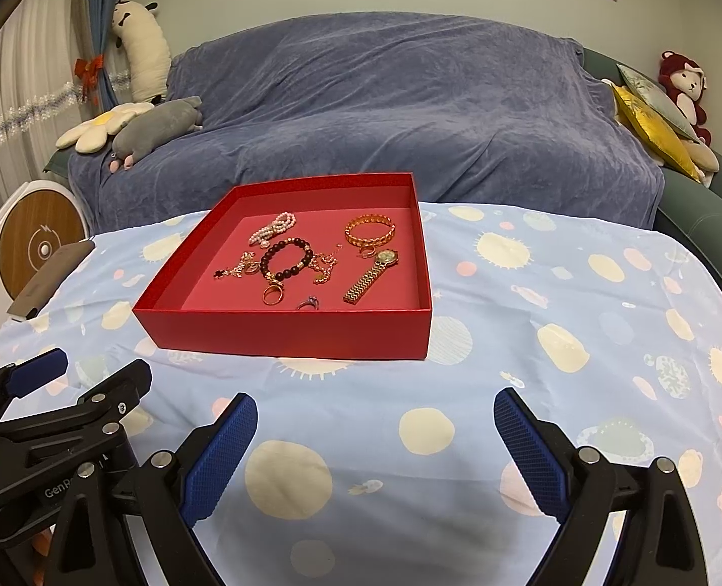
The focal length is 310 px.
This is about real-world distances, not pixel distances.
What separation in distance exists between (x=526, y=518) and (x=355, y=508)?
100 millimetres

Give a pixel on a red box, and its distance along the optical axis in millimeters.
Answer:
(292, 337), 209 millimeters

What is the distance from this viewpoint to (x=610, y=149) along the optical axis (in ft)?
2.31

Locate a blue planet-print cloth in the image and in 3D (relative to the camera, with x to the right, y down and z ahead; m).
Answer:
(575, 305), at (0.204, 0.010, 0.245)

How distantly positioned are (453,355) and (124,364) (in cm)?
28.7

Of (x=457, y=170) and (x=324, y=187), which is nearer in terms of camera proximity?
(x=324, y=187)

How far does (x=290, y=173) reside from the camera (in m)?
0.80

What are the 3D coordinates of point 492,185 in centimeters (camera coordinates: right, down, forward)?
(35.0, -29.3, 74.7)

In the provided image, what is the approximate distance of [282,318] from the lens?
19.7cm

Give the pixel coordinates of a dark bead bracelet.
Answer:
[286, 259]

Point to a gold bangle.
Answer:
(370,232)

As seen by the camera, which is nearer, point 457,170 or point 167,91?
point 457,170

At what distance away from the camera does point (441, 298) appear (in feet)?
0.87

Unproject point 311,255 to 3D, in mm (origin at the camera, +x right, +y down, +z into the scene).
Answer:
(-51, -39, 321)

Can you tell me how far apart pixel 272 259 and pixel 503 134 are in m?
0.78

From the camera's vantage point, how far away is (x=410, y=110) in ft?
2.95

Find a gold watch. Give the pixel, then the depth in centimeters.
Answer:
[371,274], 28.6 centimeters

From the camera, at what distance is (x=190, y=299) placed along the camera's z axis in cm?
29.0

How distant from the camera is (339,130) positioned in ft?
2.57

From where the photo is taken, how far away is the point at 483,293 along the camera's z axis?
0.861 ft

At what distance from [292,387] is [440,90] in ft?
3.81

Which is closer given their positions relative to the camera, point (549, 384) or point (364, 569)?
point (364, 569)
